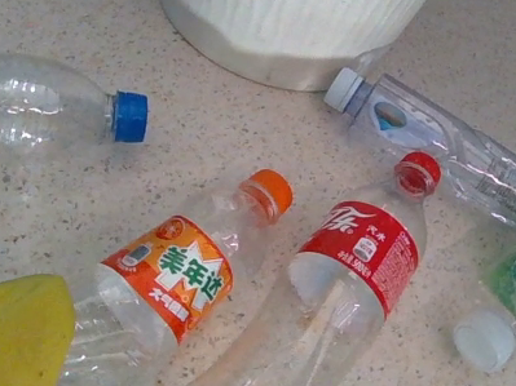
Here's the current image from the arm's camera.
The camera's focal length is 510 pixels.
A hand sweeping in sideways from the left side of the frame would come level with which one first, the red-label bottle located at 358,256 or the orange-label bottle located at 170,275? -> the orange-label bottle
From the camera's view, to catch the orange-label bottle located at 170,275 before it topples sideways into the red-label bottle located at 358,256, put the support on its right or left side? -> right
